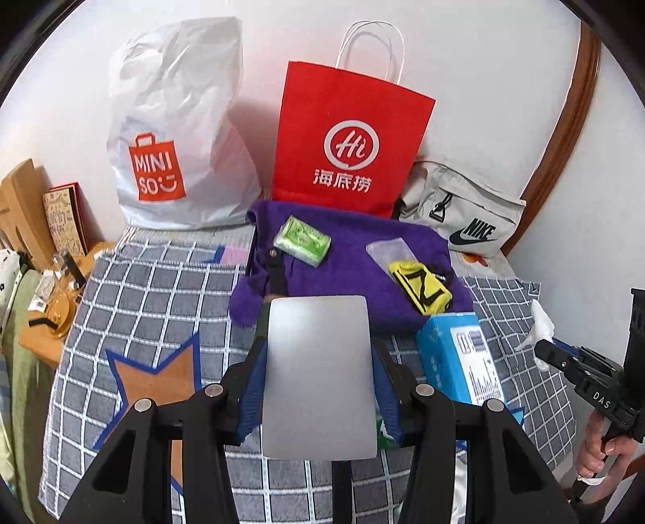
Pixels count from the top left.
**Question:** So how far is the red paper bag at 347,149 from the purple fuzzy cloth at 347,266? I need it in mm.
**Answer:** ~185 millimeters

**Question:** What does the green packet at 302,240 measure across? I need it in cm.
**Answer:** ~8.0 centimeters

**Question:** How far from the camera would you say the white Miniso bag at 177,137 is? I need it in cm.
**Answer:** ~22.4 centimeters

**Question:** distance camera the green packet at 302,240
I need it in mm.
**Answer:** ~358 millimeters

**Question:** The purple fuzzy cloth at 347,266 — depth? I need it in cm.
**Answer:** ~38.2 centimeters

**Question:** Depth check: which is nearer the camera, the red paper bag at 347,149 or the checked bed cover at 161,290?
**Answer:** the checked bed cover

